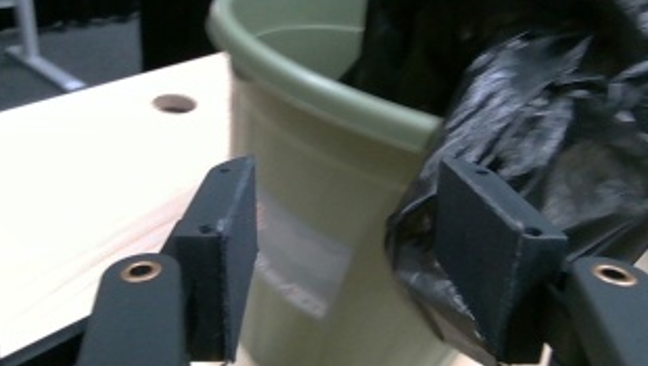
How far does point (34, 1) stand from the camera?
2062 millimetres

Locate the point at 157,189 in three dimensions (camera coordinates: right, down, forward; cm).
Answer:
(-14.6, 0.5, 39.3)

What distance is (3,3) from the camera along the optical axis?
5.686ft

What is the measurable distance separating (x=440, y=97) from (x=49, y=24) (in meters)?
2.550

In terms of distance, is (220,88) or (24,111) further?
(220,88)

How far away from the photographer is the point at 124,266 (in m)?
0.066

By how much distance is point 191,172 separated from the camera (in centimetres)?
42.5

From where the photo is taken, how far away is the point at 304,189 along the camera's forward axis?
18.5 centimetres

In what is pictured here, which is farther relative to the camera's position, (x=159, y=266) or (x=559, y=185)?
(x=559, y=185)

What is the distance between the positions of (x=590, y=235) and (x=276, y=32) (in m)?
0.216

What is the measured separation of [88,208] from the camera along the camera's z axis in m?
0.356

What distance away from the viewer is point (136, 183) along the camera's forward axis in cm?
39.4

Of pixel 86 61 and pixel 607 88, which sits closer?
pixel 607 88

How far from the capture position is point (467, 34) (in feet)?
0.579

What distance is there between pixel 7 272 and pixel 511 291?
1.067 feet

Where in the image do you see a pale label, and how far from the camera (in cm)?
(297, 258), 21.2 cm

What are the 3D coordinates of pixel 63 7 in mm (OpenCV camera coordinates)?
(-1312, -885, 2190)
